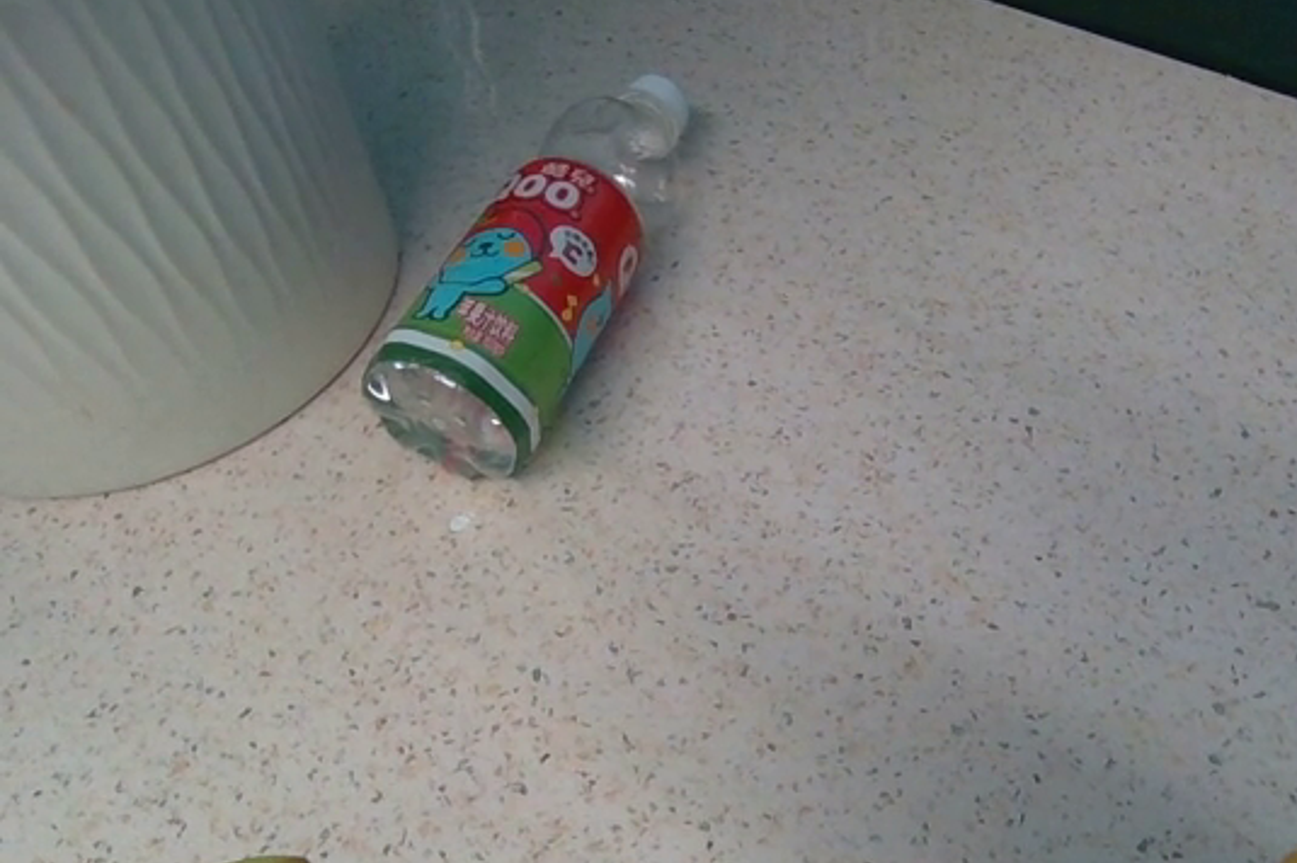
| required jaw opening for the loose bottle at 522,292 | 6.0 centimetres |
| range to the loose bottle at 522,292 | 32.9 centimetres |
